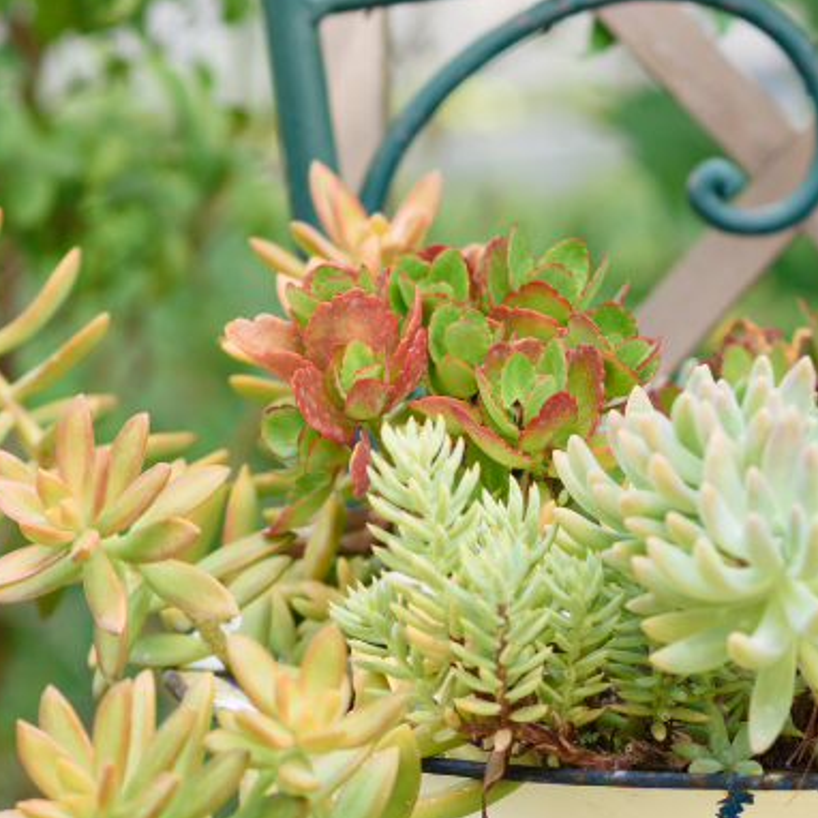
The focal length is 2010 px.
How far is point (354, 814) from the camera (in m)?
0.528
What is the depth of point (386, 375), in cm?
61.6
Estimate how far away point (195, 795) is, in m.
0.510
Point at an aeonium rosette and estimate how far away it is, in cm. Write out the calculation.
Location: (332, 377)
Endpoints: (303, 523), (352, 268)
Span in pixels = sqrt((352 - 303)^2 + (523 - 268)^2) = 260 px
True span: about 8.0 cm
Distance = focal length * true span / span in pixels = 2010 * 8.0 / 260 = 61.8 cm
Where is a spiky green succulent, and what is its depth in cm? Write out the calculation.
Location: (478, 604)
Endpoints: (384, 433), (568, 759)
Span in pixels = sqrt((568 - 384)^2 + (759 - 433)^2) = 374 px
True span: about 10.3 cm
Distance = focal length * true span / span in pixels = 2010 * 10.3 / 374 = 55.4 cm
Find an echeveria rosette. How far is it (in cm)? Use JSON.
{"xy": [750, 536], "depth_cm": 48.8}
